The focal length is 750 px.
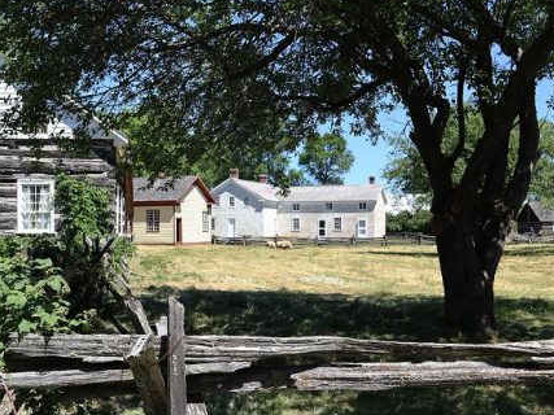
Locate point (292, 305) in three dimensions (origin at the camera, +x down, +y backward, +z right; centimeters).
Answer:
(188, -1432, 29)

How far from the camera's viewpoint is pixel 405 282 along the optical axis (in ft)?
68.8

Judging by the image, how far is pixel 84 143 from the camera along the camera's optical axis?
12.7 metres

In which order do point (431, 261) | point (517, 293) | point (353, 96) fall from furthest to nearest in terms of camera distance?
1. point (431, 261)
2. point (517, 293)
3. point (353, 96)

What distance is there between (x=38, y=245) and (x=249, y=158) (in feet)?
15.4

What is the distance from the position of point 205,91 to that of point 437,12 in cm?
390

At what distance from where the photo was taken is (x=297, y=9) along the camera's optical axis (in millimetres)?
9078

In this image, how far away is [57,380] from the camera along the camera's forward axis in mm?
3972

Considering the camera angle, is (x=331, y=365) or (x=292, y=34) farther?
(x=292, y=34)

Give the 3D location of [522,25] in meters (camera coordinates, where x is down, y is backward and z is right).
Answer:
(-2.98, -12.72, 4.00)

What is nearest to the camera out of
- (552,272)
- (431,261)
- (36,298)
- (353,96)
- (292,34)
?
(36,298)

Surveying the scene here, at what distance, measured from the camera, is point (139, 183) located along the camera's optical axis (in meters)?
54.3

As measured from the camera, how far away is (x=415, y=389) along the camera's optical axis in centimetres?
888

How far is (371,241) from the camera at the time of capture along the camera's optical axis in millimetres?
59085

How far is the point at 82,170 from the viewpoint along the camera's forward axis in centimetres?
2197

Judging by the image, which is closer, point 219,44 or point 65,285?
point 65,285

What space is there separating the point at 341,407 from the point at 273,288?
10.6 metres

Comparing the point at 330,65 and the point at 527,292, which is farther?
the point at 527,292

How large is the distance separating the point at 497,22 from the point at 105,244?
7371 millimetres

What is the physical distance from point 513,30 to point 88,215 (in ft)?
28.6

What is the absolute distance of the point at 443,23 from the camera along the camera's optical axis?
11.7 m

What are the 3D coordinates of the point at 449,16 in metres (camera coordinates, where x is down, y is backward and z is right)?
(-2.98, -12.05, 2.68)

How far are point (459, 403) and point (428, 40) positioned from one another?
6.66 metres
